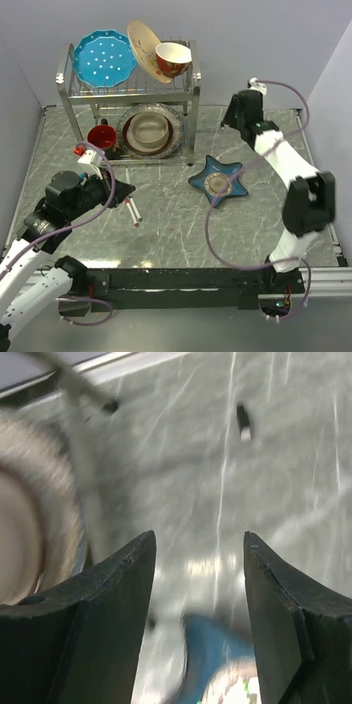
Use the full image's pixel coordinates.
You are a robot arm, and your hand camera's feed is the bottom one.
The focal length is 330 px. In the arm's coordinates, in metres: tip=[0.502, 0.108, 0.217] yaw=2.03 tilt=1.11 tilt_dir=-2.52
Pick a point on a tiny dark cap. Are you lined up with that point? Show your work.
Tiny dark cap: at (244, 421)
Spot straight below the gripper: (265, 556)
Error right in the image ≈ -0.018 m
Error up in the image ≈ 0.143 m
Image right, in the arm's axes = (cos(yaw), sin(yaw)) = (cos(2.03), sin(2.03)) = (-0.443, 0.896)
Image up, in the arm's axes = (-sin(yaw), cos(yaw)) = (-0.896, -0.443)
Move = error right × image right + error up × image up = -0.018 × (-0.443, 0.896) + 0.143 × (-0.896, -0.443) = (-0.120, -0.079) m
Target = tip + move = (0.502, 0.108) + (-0.120, -0.079) = (0.382, 0.029) m
Distance to move = √((-0.120)² + (-0.079)²) = 0.144 m
Lined up (within 0.02 m)? 0.144 ≥ 0.02, so no
